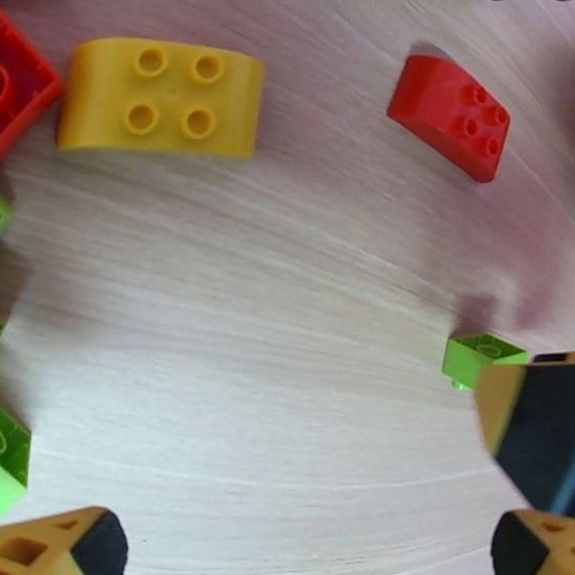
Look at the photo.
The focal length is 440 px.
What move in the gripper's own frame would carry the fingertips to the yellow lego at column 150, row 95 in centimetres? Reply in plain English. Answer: Roughly 4.3 cm left, 9.3 cm up and 5.8 cm forward.
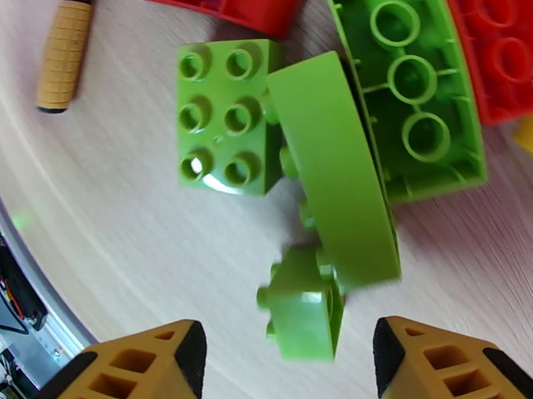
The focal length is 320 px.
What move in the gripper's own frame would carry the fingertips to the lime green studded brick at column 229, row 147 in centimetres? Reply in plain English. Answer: Roughly 1.9 cm left, 4.8 cm up and 3.3 cm forward.
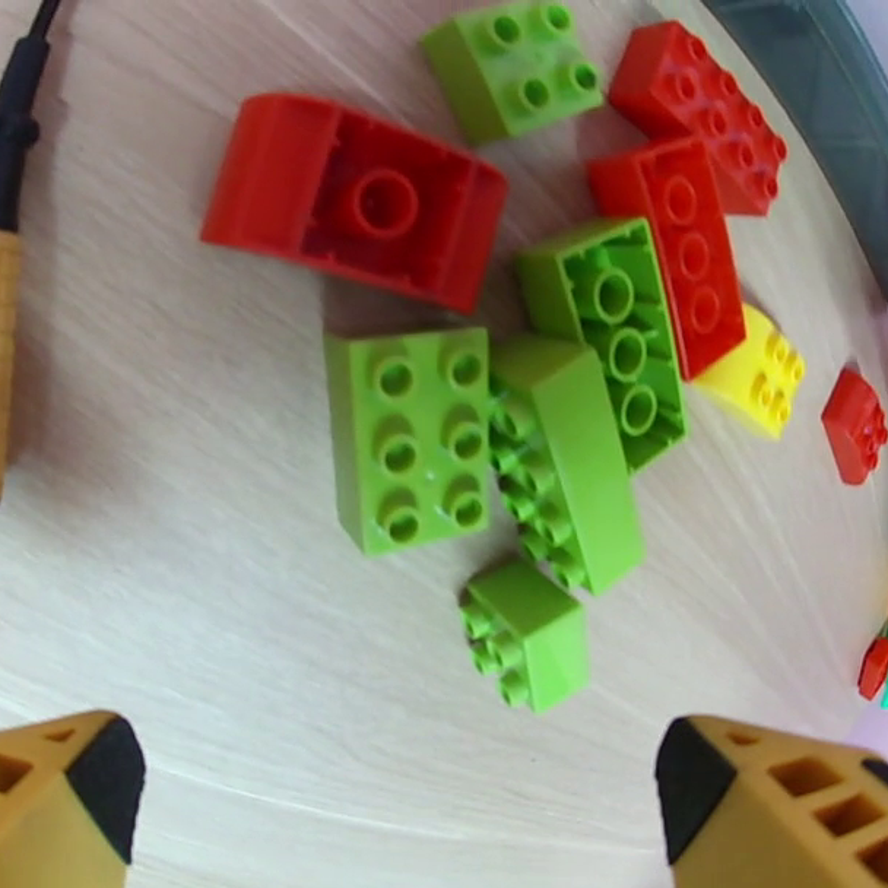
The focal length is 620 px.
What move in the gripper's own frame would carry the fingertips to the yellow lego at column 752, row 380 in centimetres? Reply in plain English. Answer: Roughly 11.6 cm right, 2.7 cm up and 10.8 cm forward.
